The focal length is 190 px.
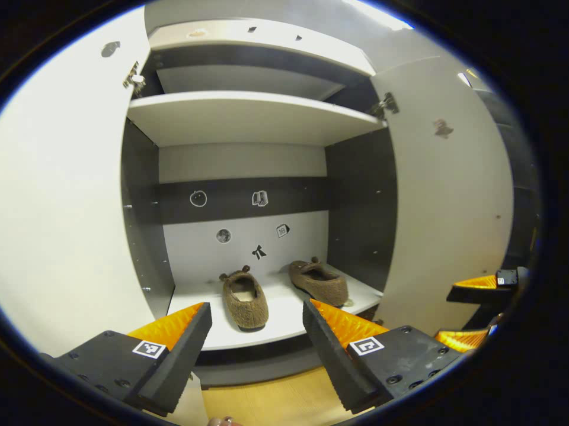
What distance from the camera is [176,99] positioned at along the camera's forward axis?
7.46 inches

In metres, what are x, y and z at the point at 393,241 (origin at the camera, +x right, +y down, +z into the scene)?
(0.243, 0.067, 0.364)

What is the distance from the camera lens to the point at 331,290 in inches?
13.41

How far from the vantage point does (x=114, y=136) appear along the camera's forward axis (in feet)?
0.412

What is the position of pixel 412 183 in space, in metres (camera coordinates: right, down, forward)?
(0.252, -0.065, 0.302)

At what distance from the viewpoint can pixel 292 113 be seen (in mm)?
303

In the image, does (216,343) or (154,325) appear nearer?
(154,325)

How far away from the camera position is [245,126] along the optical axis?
1.153ft

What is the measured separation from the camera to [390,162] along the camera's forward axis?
0.349 meters

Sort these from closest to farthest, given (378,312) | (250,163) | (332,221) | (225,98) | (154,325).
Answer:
(154,325) < (225,98) < (378,312) < (250,163) < (332,221)

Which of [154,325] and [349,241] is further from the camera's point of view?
[349,241]

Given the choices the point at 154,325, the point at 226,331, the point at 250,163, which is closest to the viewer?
the point at 154,325

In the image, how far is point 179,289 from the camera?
1.390ft

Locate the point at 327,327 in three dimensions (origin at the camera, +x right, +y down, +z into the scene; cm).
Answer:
(3.1, 8.1, 9.8)

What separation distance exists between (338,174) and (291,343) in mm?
580

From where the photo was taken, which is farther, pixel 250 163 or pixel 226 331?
pixel 250 163

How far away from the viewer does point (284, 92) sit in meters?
0.457

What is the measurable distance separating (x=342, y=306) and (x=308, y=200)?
1.171ft

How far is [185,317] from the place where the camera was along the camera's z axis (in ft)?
0.328

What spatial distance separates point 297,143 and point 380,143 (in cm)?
24.5

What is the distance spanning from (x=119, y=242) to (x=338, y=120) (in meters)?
0.425

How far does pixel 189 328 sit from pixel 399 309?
1.402ft

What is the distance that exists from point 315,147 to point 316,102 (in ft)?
0.979
